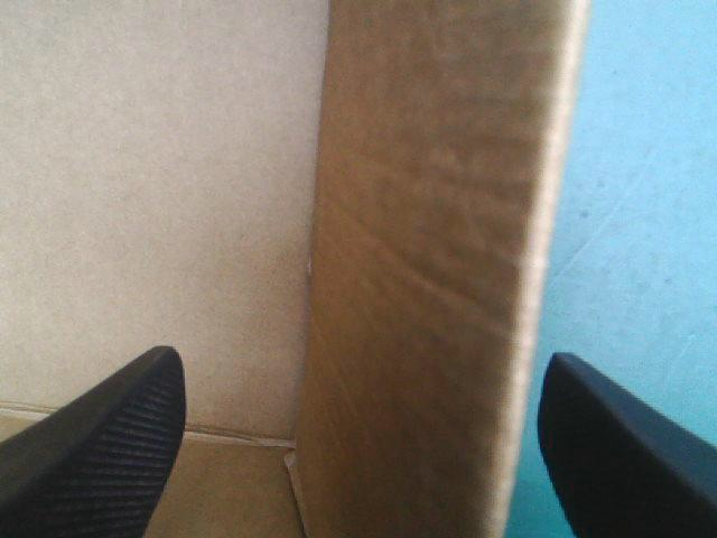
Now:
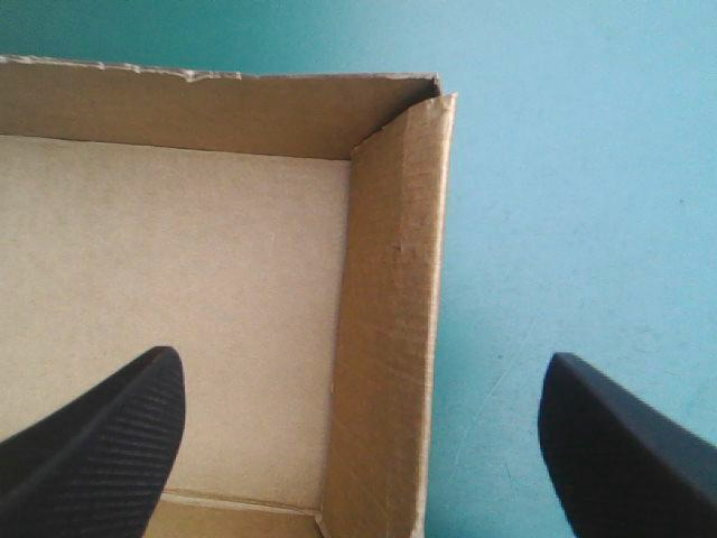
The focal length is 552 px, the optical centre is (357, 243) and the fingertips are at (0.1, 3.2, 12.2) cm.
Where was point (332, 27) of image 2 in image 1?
out of view
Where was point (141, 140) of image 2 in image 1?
out of view
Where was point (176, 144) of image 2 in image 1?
out of view
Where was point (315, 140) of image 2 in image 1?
out of view
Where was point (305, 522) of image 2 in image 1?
[263, 463]
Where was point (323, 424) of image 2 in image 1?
[292, 320]
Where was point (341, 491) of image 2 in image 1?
[319, 446]
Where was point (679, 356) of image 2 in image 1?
out of view
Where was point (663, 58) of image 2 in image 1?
out of view
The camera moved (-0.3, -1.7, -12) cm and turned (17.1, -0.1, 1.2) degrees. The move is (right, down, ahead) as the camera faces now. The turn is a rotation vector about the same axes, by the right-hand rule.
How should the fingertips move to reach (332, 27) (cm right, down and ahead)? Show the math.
Same point in image 1: out of view, so can't triangulate
Depth: about 29.3 cm
Right of the camera = (x - centre x) * depth / focal length = (332 - 357) * 29.3 / 552 = -1.3 cm
Down from the camera = (y - centre y) * depth / focal length = (27 - 243) * 29.3 / 552 = -11.5 cm
From the fingertips = (right, down, depth) - fingertips = (-1.3, -11.5, 29.3) - (0.1, 3.2, 12.2) = (-1.4, -14.7, 17.1) cm
Is that point where the fingertips would close? no
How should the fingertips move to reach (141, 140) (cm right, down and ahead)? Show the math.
Same point in image 1: out of view, so can't triangulate
Depth: about 27.8 cm
Right of the camera: about -10.7 cm
Down from the camera: about -5.1 cm
From the fingertips = (right, down, depth) - fingertips = (-10.7, -5.1, 27.8) - (0.1, 3.2, 12.2) = (-10.8, -8.3, 15.6) cm
Is that point where the fingertips would close? no
